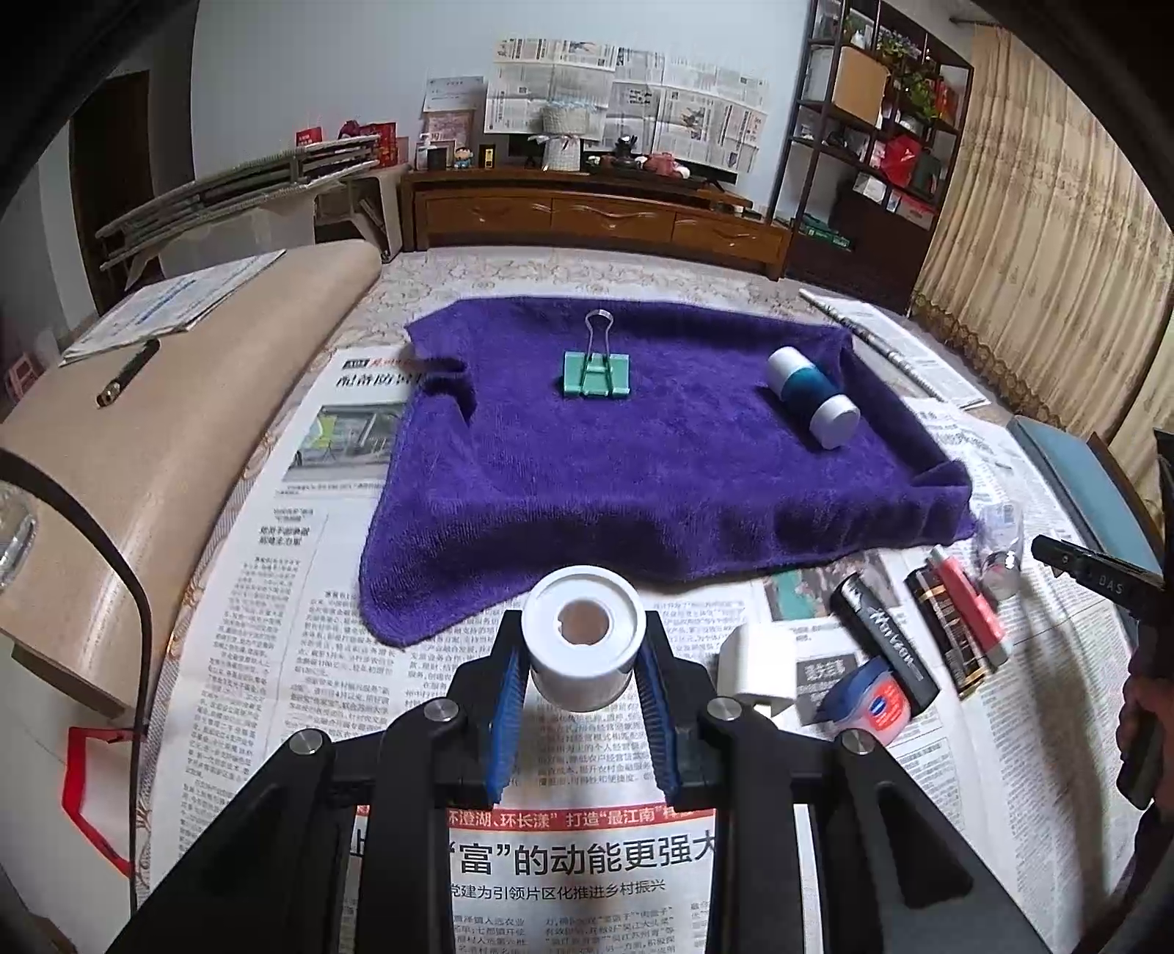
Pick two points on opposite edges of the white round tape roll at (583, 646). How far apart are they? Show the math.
Real size ≈ 2.7 cm
Edges: (527, 648), (646, 628)
Size in the image = √((646 - 527)² + (648 - 628)²) = 121 px
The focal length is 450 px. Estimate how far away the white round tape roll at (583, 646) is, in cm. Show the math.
Distance from the camera = focal length · real size / size in the image = 450 · 2.7 / 121 = 10.0 cm
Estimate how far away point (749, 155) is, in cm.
156.4
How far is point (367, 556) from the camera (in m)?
0.17
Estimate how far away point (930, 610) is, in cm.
18.8
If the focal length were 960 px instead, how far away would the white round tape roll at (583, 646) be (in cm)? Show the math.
Distance from the camera = focal length · real size / size in the image = 960 · 2.7 / 121 = 21.4 cm
